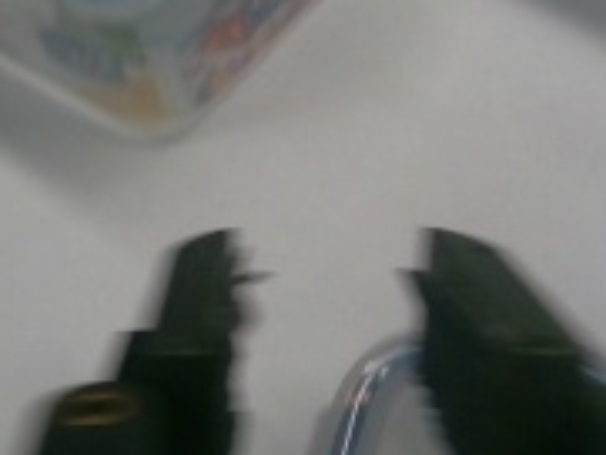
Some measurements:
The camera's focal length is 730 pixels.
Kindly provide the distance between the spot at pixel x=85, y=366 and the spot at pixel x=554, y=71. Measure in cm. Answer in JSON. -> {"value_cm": 16}
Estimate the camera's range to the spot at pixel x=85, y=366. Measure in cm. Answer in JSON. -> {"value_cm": 19}
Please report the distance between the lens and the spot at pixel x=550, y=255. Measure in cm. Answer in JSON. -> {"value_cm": 20}
